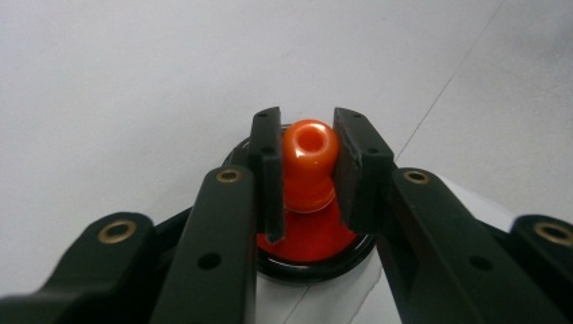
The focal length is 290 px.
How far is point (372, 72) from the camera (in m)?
0.174
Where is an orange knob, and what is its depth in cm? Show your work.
Pixel: (308, 138)
Endpoints: (310, 120), (310, 211)
Apparent span = 211 − 120 = 91 px
Real span ≈ 3.1 cm
Distance from the camera = focal length × real span ÷ apparent span = 290 × 3.1 ÷ 91 = 9.9 cm
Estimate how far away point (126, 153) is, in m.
0.135
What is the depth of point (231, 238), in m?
0.053
